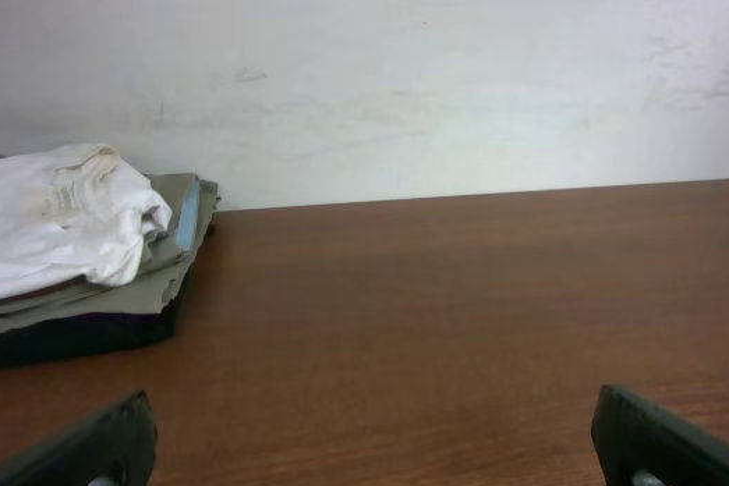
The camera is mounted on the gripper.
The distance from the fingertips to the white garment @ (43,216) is 16.5 in.
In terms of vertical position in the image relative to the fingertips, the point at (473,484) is further down.
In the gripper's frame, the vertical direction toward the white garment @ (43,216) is down.
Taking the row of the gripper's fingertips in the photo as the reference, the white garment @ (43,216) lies above it.
